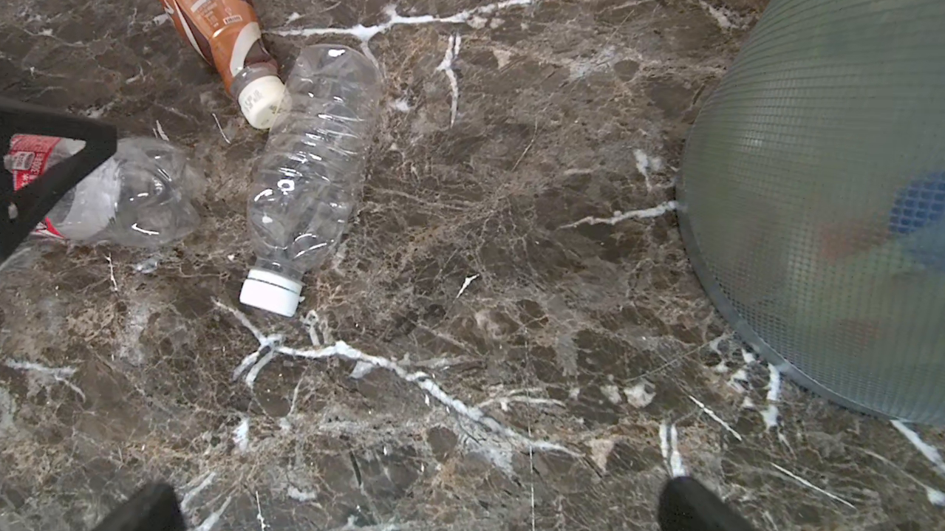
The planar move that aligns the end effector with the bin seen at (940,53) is 14 cm right and 7 cm up.
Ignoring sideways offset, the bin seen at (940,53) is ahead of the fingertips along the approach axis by 8 cm.
